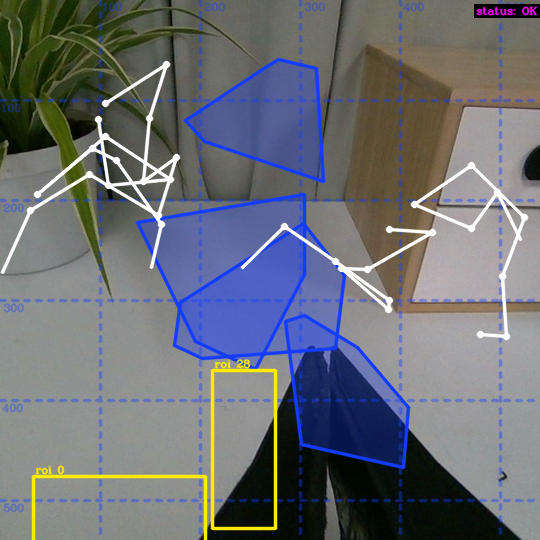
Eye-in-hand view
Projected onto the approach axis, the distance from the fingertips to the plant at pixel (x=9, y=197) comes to 30.8 centimetres.
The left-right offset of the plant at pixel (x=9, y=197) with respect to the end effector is 24.9 centimetres to the left.
